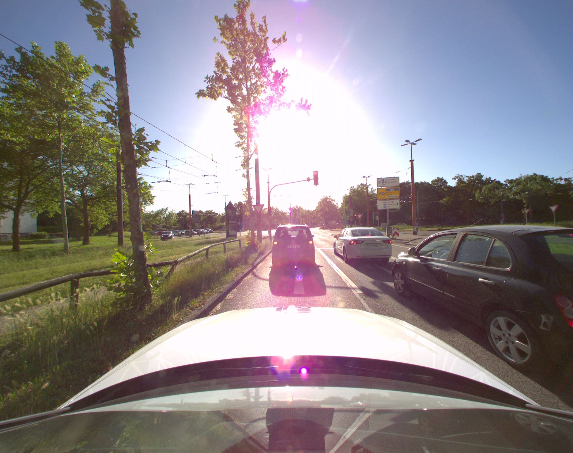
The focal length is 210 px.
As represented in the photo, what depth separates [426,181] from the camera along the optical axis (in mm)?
69004

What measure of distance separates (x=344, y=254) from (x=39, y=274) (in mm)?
10647

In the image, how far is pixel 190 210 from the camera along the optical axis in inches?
2025

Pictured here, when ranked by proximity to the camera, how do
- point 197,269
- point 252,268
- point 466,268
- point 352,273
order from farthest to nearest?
point 252,268 > point 352,273 > point 197,269 > point 466,268

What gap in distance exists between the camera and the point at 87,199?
1215 inches

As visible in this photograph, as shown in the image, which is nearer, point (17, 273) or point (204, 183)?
point (17, 273)

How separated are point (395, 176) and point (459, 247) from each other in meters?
21.0

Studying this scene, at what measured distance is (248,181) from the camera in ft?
41.0

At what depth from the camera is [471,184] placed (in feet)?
199

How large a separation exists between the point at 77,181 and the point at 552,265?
110ft

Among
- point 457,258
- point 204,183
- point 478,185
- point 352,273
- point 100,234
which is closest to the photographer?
point 457,258

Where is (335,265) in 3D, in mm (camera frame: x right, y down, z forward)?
(1718, 1525, 8220)

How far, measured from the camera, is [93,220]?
32281 mm

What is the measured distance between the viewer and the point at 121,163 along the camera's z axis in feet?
12.3

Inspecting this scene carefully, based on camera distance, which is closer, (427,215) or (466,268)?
(466,268)

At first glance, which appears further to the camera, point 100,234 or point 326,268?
point 100,234

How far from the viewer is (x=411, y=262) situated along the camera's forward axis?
4326mm

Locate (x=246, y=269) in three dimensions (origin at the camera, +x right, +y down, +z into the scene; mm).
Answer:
(-1482, 1463, 7264)

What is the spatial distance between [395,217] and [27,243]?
81.7 metres

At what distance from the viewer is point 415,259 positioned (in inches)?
160

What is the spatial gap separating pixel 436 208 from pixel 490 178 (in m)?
15.7

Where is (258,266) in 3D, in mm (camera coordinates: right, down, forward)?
(-1259, 1586, 8390)

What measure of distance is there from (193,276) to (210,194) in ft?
61.8
